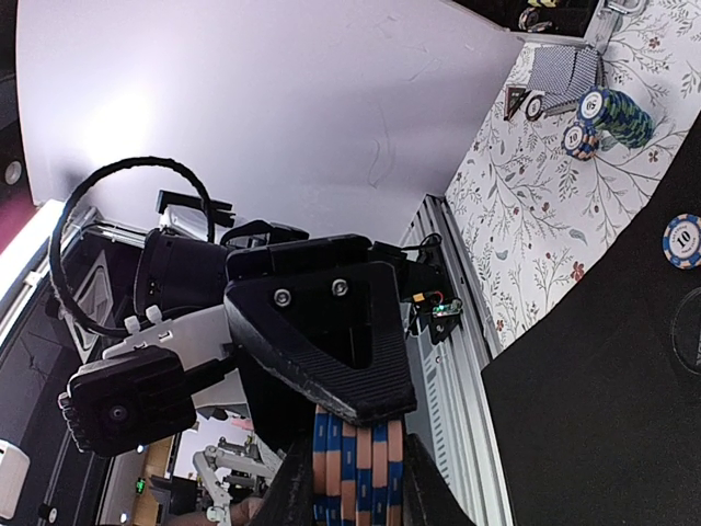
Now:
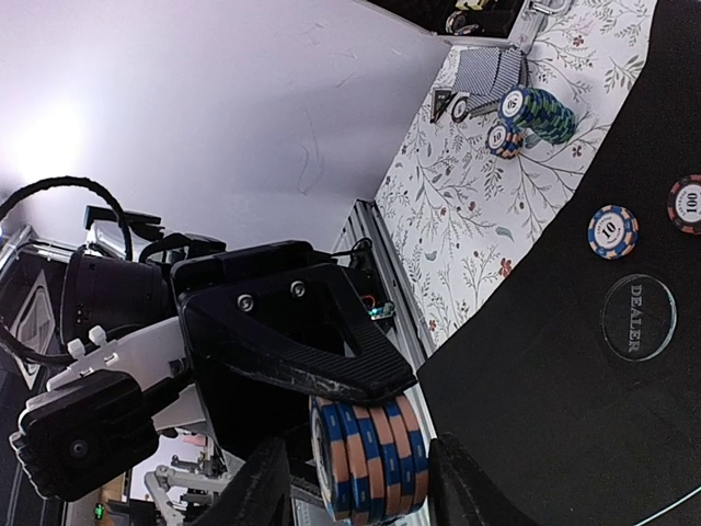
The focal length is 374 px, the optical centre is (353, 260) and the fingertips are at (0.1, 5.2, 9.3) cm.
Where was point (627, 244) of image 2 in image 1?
[700, 255]
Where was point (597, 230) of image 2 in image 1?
[672, 239]
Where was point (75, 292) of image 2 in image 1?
[149, 266]
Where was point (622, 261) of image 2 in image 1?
[695, 272]
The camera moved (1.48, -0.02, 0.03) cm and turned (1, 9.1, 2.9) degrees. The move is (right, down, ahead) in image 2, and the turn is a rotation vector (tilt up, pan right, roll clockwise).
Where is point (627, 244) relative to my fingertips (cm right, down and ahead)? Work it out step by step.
Same point in image 1: (700, 255)
Lens distortion: too large to triangulate
Estimated depth ≈ 22.0 cm
Right of the camera ≈ 19.8 cm
Down from the camera ≈ -1.1 cm
Offset = (right, down, depth) - fingertips = (19.8, -1.1, 22.0) - (0.1, 5.2, 9.3) = (19.7, -6.3, 12.7) cm
Would closing now pinch that exact spot? no
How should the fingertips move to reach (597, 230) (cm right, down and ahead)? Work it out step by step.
Same point in image 1: (672, 239)
Lens distortion: too large to triangulate
Estimated depth ≈ 24.5 cm
Right of the camera ≈ 18.8 cm
Down from the camera ≈ -2.3 cm
Offset = (right, down, depth) - fingertips = (18.8, -2.3, 24.5) - (0.1, 5.2, 9.3) = (18.7, -7.5, 15.2) cm
Would closing now pinch that exact spot? no
